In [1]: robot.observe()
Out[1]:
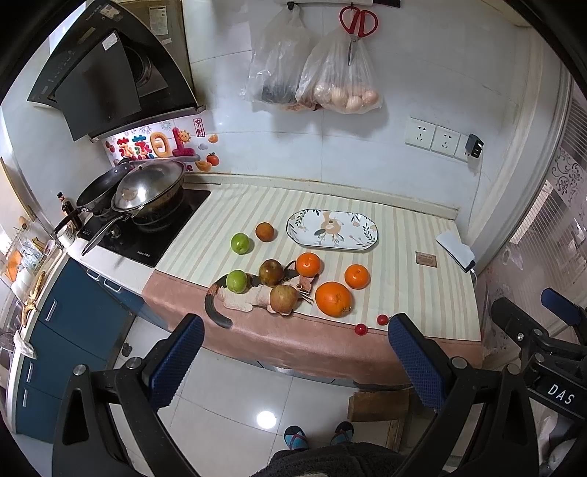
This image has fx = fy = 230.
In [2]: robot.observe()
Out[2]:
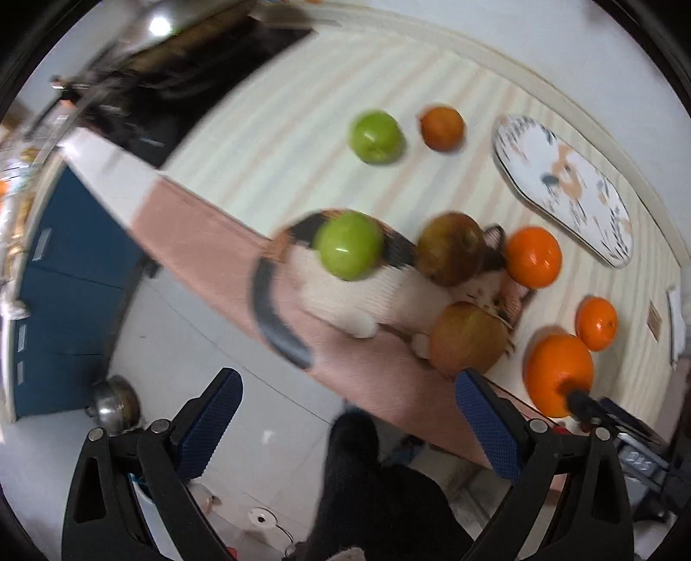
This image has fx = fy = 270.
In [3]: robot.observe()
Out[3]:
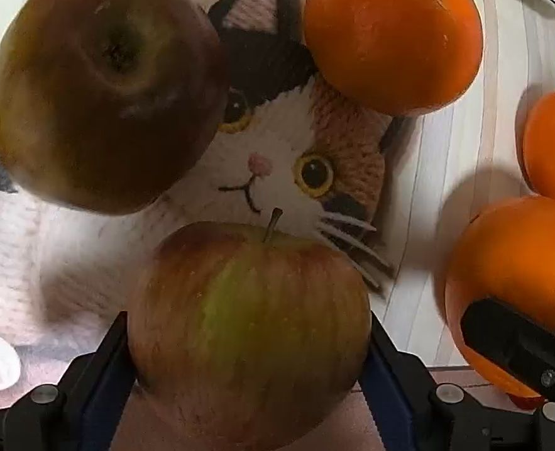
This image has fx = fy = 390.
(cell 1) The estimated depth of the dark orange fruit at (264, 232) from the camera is 643 mm.
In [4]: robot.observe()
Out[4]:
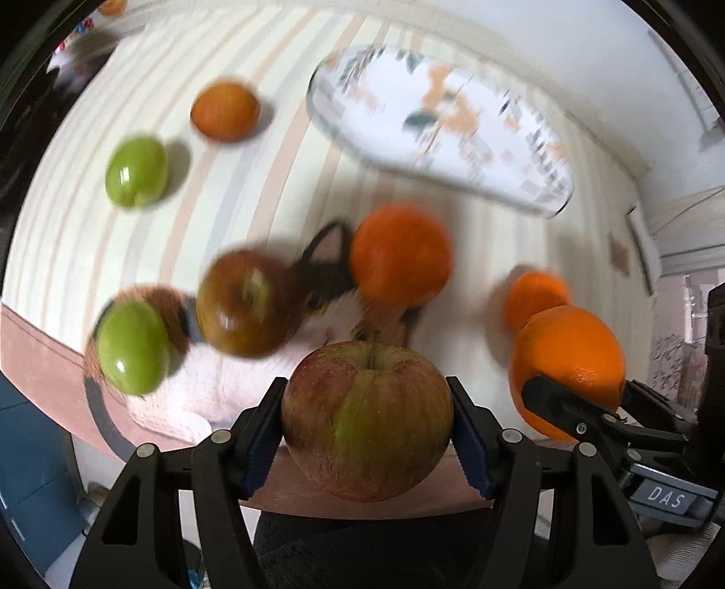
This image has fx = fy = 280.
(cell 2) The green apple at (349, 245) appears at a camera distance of 172 mm.
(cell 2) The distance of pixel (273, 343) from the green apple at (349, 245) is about 100 mm.
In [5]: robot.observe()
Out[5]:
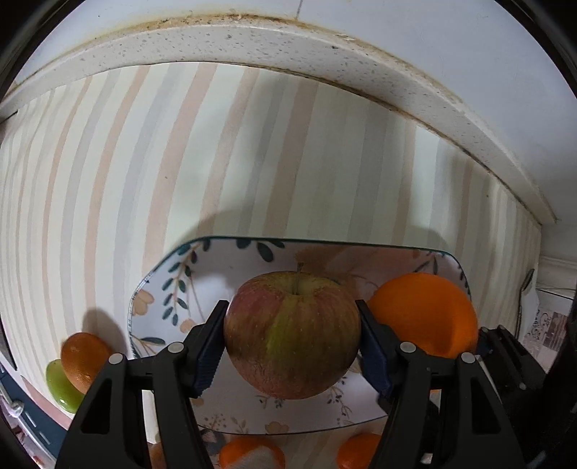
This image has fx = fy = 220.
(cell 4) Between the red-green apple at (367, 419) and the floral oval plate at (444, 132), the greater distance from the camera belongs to the floral oval plate.
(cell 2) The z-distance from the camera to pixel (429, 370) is 196 mm.
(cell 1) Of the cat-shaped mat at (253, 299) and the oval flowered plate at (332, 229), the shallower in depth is the cat-shaped mat.
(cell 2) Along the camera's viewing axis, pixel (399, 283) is 209 mm out.
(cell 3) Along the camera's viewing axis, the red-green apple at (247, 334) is 79 mm out.
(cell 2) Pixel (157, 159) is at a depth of 248 mm.
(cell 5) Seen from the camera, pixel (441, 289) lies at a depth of 102 mm.
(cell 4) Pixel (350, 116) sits 196 mm from the camera.
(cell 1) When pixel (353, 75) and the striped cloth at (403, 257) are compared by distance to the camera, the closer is pixel (353, 75).
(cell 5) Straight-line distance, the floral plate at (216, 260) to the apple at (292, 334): 64 mm.
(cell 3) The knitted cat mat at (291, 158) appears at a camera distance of 124 mm.
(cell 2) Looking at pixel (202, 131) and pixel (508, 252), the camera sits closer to pixel (508, 252).
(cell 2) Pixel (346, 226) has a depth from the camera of 169 mm.
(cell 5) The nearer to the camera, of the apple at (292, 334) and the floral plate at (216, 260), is the apple.
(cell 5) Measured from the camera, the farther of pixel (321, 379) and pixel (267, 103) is pixel (267, 103).
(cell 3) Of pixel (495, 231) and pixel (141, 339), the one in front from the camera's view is pixel (141, 339).
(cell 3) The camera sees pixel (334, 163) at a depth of 129 mm.
